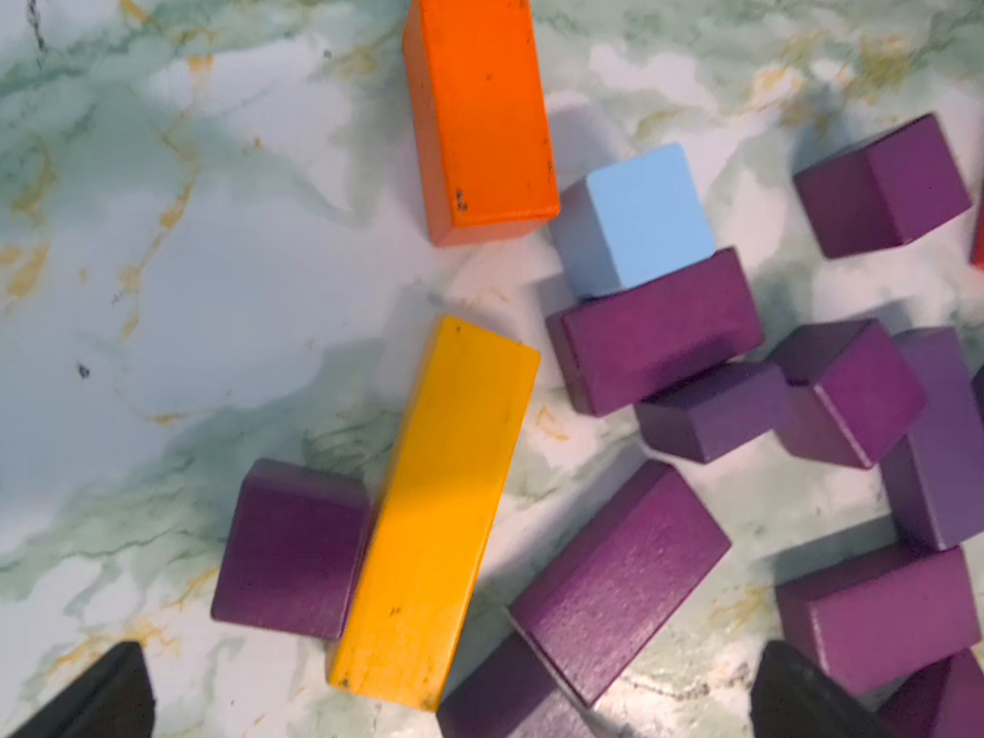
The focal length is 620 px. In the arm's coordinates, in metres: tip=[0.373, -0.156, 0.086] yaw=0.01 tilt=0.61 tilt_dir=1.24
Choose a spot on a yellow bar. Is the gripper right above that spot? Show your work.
Yellow bar: at (432, 513)
Spot straight below the gripper: (384, 563)
Error right in the picture ≈ 0.012 m
Error up in the picture ≈ 0.011 m
Picture right, in the arm's axes = (cos(yaw), sin(yaw)) = (cos(0.01), sin(0.01)) = (1.000, 0.010)
Picture up, in the arm's axes = (-sin(yaw), cos(yaw)) = (-0.010, 1.000)
Move = error right × picture right + error up × picture up = 0.012 × (1.000, 0.010) + 0.011 × (-0.010, 1.000) = (0.012, 0.011) m
Target = tip + move = (0.373, -0.156) + (0.012, 0.011) = (0.385, -0.145) m
Length of the move = √(0.012² + 0.011²) = 0.016 m
Lined up (within 0.02 m)? 0.016 < 0.02, so yes
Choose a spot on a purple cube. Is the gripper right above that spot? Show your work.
Purple cube: at (291, 547)
Spot straight below the gripper: (384, 563)
Error right in the picture ≈ -0.023 m
Error up in the picture ≈ 0.007 m
Picture right, in the arm's axes = (cos(yaw), sin(yaw)) = (cos(0.01), sin(0.01)) = (1.000, 0.010)
Picture up, in the arm's axes = (-sin(yaw), cos(yaw)) = (-0.010, 1.000)
Move = error right × picture right + error up × picture up = -0.023 × (1.000, 0.010) + 0.007 × (-0.010, 1.000) = (-0.023, 0.007) m
Target = tip + move = (0.373, -0.156) + (-0.023, 0.007) = (0.350, -0.149) m
Length of the move = √((-0.023)² + 0.007²) = 0.024 m
Lined up (within 0.02 m)? 0.024 ≥ 0.02, so no
